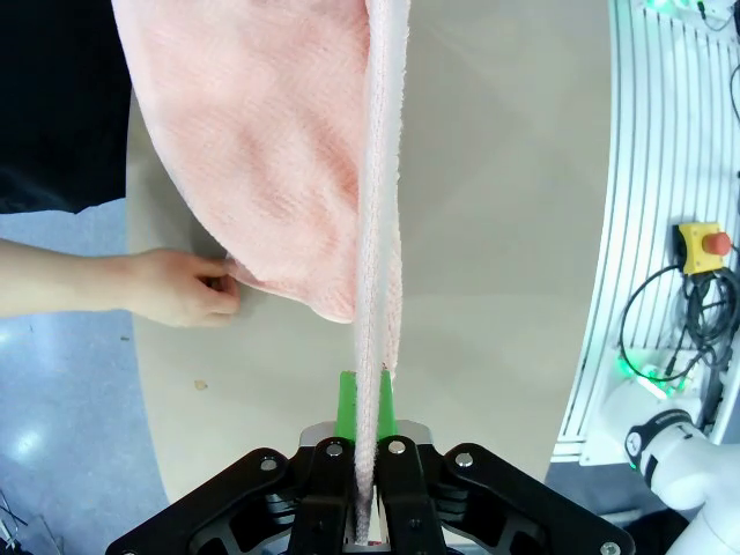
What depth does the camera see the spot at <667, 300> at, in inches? Roughly 23.7 inches.
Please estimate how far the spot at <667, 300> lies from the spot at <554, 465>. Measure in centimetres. Roughly 136.7 centimetres.
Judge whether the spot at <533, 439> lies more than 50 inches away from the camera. No.
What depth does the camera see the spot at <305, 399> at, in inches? Roughly 20.6 inches.
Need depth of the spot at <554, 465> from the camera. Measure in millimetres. Roughly 1663 millimetres.
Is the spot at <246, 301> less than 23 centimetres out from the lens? No.
